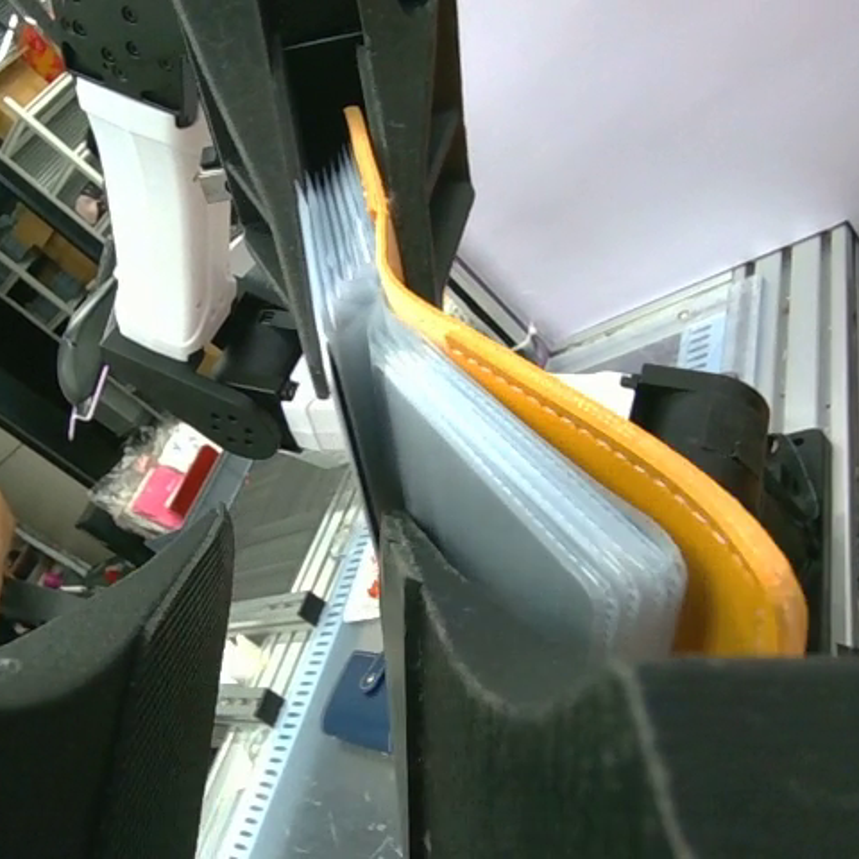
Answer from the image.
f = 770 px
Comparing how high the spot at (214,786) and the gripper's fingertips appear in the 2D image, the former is lower.
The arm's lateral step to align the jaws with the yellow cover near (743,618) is 4.9 cm right.
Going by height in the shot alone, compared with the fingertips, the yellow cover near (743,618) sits lower.
